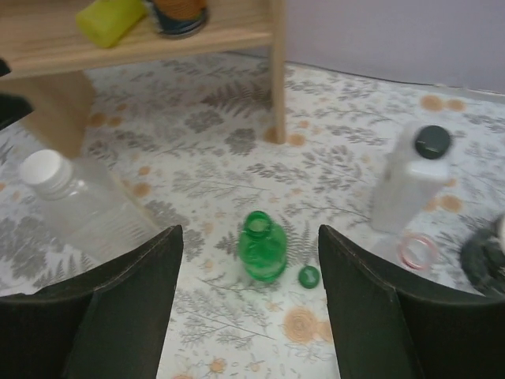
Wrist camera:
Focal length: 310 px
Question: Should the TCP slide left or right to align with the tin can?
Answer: left

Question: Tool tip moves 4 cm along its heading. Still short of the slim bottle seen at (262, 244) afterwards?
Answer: yes

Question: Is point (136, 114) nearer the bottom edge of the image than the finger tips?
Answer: no

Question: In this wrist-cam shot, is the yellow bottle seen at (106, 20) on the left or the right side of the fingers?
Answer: left

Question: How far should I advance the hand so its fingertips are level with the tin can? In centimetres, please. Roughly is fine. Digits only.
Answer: 29

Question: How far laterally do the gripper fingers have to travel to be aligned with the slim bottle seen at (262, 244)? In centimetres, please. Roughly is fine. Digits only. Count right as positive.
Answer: +1

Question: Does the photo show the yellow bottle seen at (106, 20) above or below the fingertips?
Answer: above

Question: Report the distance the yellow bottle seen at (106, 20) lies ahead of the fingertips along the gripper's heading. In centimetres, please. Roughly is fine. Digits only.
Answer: 30

